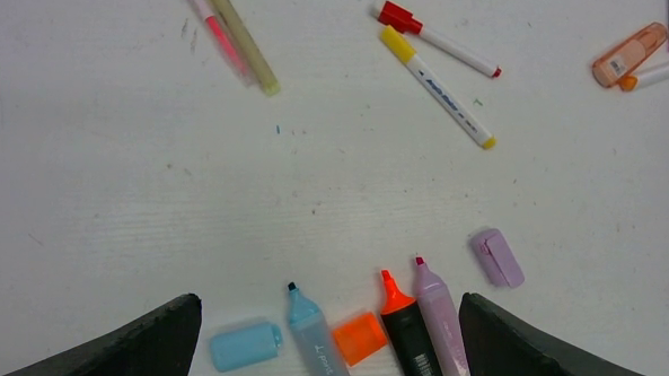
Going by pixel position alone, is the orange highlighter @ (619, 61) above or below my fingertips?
Above
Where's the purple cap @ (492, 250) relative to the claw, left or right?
Right
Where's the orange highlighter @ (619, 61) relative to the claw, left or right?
Right
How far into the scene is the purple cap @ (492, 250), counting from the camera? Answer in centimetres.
31.8 centimetres
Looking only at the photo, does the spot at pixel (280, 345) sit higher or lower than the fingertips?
Lower
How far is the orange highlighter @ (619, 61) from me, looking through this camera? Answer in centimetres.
36.8 centimetres
